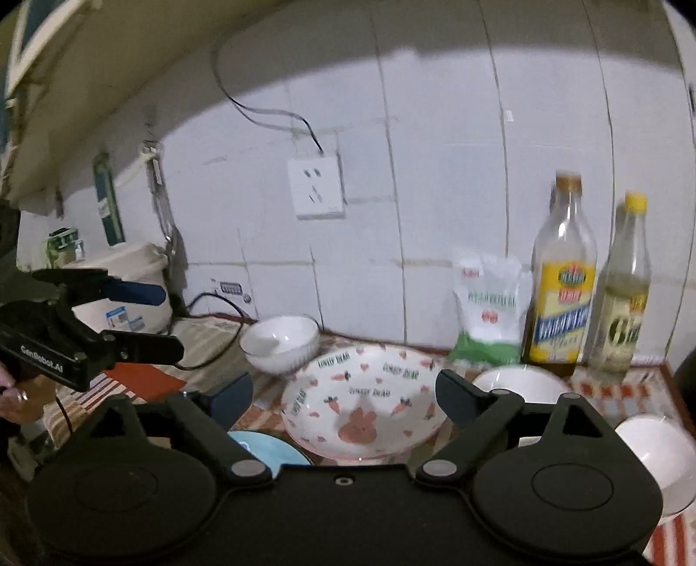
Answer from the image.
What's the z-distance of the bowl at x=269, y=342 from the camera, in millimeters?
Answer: 503 mm
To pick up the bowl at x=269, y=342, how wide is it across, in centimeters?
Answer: 11.7 cm
